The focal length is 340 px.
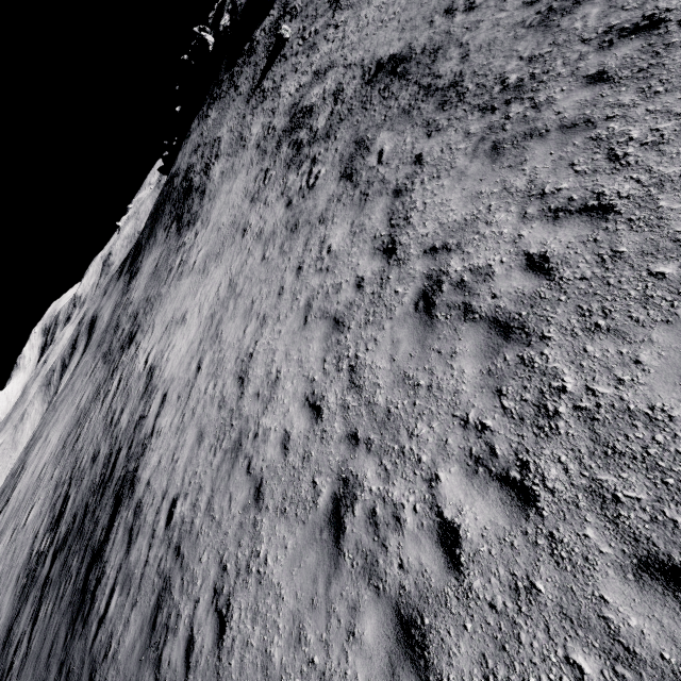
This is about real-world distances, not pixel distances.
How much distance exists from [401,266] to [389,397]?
313cm

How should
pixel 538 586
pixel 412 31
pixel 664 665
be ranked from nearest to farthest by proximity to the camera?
pixel 664 665 → pixel 538 586 → pixel 412 31

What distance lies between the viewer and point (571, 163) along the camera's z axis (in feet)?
18.6

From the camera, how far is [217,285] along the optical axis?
1794cm

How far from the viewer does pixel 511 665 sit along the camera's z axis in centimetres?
326

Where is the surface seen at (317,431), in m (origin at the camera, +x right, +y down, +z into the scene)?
(-0.46, 1.83, 6.84)

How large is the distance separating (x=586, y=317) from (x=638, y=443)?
1.61 metres

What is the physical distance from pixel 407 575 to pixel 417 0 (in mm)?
22761

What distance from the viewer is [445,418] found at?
5004 millimetres

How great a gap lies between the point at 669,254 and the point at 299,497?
6.49 m

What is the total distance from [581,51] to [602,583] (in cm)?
924

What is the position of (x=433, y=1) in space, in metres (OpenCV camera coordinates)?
(4.05, -14.74, 14.80)

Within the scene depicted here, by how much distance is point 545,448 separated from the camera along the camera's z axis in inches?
155

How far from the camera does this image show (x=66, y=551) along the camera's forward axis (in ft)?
48.9

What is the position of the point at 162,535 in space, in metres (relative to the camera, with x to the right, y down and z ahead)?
(-4.83, 5.30, 9.23)

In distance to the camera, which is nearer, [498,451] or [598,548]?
[598,548]

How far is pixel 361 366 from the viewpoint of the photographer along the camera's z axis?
6871mm

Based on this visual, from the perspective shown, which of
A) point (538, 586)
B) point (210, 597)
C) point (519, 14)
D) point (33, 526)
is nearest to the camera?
point (538, 586)

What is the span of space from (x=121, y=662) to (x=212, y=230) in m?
24.8

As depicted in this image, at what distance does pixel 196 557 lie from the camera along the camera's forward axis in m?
7.65

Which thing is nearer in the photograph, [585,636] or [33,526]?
[585,636]

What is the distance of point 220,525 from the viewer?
24.9ft

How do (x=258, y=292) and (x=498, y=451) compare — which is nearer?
(x=498, y=451)
